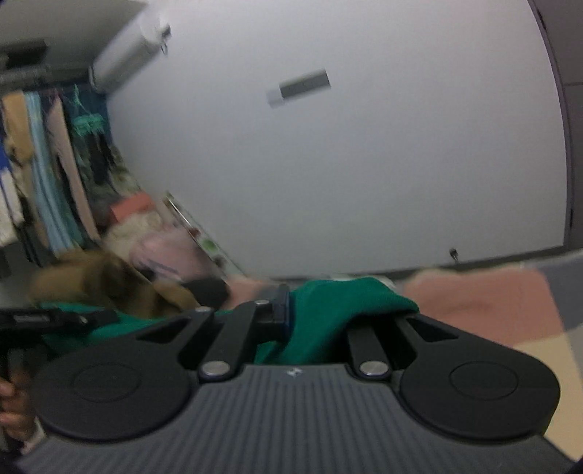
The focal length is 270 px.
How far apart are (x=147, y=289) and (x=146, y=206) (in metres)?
1.483

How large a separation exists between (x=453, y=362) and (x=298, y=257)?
5.176ft

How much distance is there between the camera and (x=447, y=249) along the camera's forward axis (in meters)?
1.294

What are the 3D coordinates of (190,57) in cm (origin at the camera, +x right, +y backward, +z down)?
(-63.8, -133.3, -106.1)

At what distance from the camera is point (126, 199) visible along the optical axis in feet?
5.260

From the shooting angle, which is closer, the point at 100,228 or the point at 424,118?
the point at 424,118

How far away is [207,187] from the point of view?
1654mm

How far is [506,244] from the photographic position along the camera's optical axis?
45.10 inches

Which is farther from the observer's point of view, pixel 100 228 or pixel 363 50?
pixel 100 228

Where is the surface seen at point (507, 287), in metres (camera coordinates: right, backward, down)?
(0.311, -0.297, 0.085)

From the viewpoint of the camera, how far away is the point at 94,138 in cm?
131.8

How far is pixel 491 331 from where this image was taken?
26.3 centimetres

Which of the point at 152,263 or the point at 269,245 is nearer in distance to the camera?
the point at 152,263

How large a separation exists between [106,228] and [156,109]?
0.866 m

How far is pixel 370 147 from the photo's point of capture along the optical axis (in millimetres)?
1247

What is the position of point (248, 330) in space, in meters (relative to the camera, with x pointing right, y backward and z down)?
(-0.014, -0.077, 0.031)

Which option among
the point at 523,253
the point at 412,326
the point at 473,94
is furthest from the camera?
the point at 523,253

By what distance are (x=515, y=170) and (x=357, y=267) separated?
1.045m

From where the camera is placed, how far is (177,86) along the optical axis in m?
1.437

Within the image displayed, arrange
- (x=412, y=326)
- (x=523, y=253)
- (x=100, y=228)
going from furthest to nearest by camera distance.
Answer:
(x=100, y=228), (x=523, y=253), (x=412, y=326)

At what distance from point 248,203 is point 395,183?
847 millimetres

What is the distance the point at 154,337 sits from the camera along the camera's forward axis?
70 millimetres

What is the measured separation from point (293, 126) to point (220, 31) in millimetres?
750
